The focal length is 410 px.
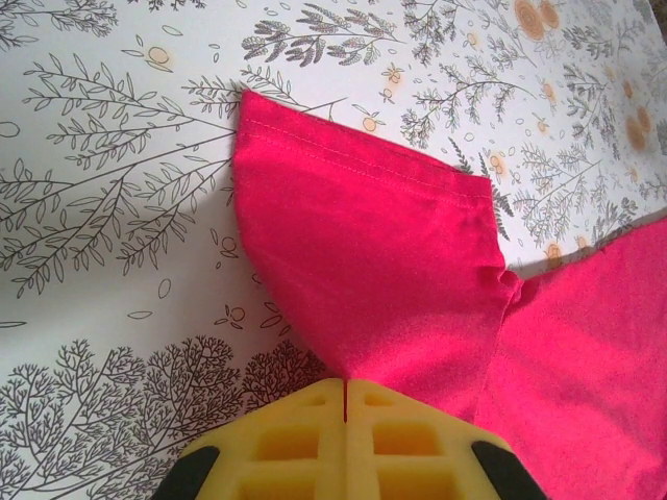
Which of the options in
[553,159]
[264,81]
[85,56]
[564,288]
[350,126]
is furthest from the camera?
[553,159]

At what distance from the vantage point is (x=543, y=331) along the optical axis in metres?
0.261

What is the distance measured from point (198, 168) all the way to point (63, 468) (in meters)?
0.112

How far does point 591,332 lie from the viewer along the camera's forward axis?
0.951 ft

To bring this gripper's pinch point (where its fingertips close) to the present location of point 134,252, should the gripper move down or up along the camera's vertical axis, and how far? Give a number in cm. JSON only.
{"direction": "up", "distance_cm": 3.4}

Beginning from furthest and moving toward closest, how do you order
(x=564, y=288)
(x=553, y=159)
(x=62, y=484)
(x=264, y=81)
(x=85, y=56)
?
1. (x=553, y=159)
2. (x=564, y=288)
3. (x=264, y=81)
4. (x=85, y=56)
5. (x=62, y=484)

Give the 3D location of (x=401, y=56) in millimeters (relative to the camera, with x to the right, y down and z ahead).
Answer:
(39, -118, 246)

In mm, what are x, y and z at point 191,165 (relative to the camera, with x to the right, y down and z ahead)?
(-59, -35, 164)

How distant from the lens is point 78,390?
13.0 cm

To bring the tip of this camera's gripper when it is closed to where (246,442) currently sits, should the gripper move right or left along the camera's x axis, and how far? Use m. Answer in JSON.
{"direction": "left", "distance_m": 0.017}

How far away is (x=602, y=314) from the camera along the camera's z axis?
30.6 cm

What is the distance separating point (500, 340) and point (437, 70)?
0.571ft

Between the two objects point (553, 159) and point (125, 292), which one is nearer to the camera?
point (125, 292)

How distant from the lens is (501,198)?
27.1cm

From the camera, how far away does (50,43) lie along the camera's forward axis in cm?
14.5

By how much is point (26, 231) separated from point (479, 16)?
32.0 cm

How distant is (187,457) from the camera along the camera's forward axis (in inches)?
2.44

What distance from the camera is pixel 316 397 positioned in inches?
3.25

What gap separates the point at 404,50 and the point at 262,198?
0.146 m

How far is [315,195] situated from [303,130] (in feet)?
0.106

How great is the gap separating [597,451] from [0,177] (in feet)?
1.143

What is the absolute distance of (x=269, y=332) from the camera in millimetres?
167

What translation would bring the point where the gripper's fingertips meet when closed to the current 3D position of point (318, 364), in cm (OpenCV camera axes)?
(-1.0, 1.5, 8.2)

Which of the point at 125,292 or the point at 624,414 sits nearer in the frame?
the point at 125,292

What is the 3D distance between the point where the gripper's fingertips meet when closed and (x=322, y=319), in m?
0.073

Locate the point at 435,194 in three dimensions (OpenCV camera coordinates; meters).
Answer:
(0.056, -0.032, 0.234)
